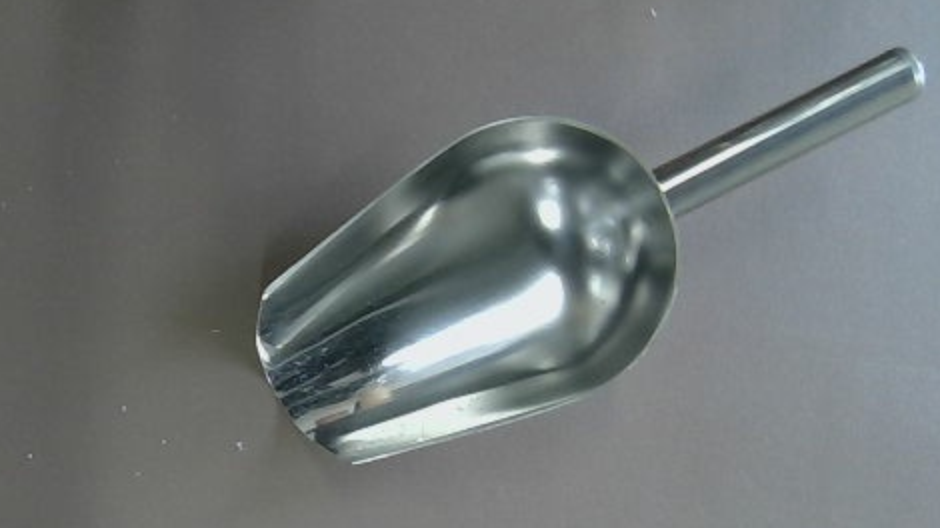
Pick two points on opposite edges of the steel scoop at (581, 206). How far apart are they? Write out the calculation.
Real span ≈ 8.3 cm
Endpoints: (521, 118), (661, 323)
Span in the image = √((661 - 521)² + (323 - 118)²) = 248 px
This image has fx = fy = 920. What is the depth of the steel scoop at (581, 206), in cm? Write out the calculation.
Distance = focal length × real span / span in the image = 920 × 8.3 / 248 = 30.8 cm
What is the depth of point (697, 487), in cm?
35.9
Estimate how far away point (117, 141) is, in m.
0.327
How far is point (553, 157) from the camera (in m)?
0.306
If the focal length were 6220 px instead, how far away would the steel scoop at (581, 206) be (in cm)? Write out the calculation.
Distance = focal length × real span / span in the image = 6220 × 8.3 / 248 = 208.2 cm
